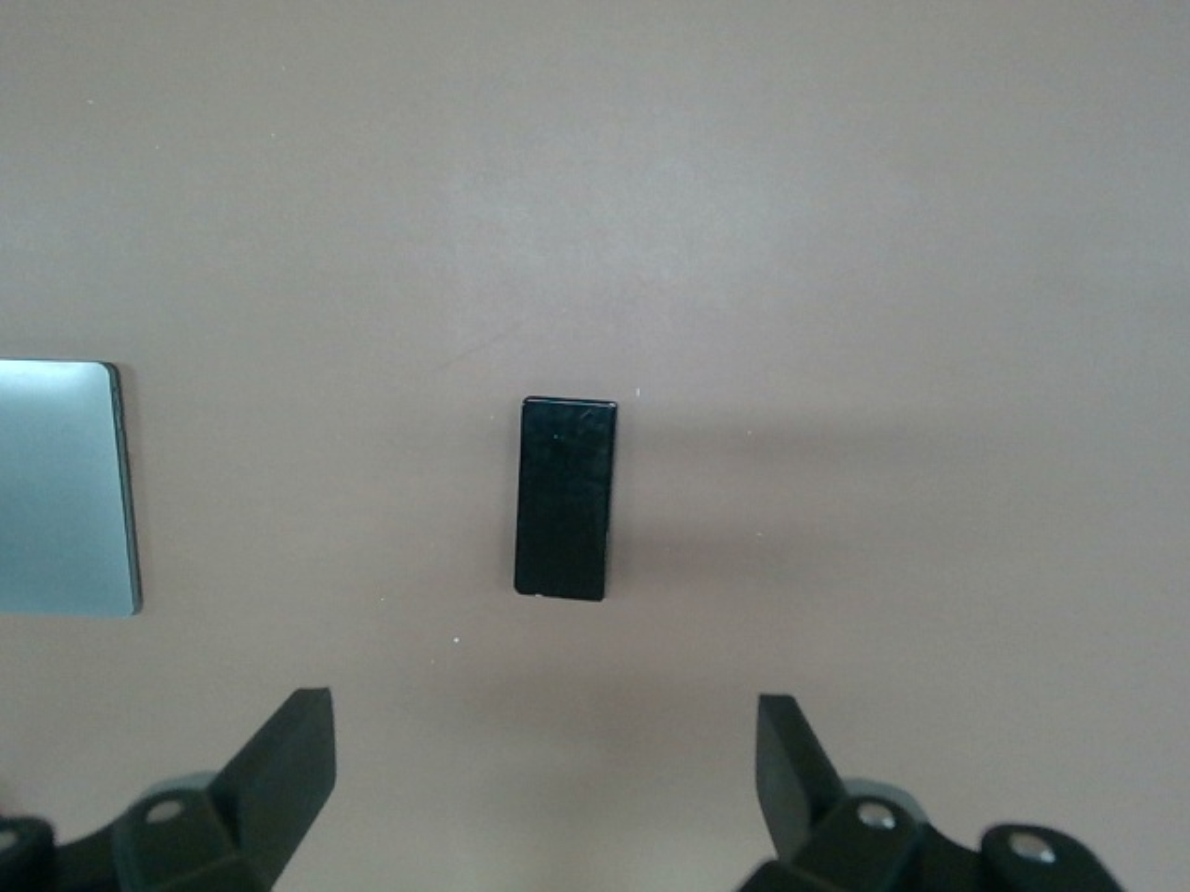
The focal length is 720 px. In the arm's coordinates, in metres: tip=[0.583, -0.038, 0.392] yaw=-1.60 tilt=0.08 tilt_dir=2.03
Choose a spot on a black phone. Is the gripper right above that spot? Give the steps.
Black phone: pixel (568, 435)
Where the gripper would land: (614, 449)
Gap right in the image ≈ -0.035 m
Gap up in the image ≈ 0.012 m
Image right, in the arm's axes = (cos(yaw), sin(yaw)) = (cos(-1.60), sin(-1.60)) = (-0.029, -1.000)
Image up, in the arm's axes = (-sin(yaw), cos(yaw)) = (1.000, -0.029)
Move = gap right × image right + gap up × image up = -0.035 × (-0.029, -1.000) + 0.012 × (1.000, -0.029) = (0.013, 0.035) m
Goal = tip + move = (0.583, -0.038) + (0.013, 0.035) = (0.596, -0.003) m
Distance to move = √(0.013² + 0.035²) = 0.037 m
Lined up (within 0.02 m)? 0.037 ≥ 0.02, so no
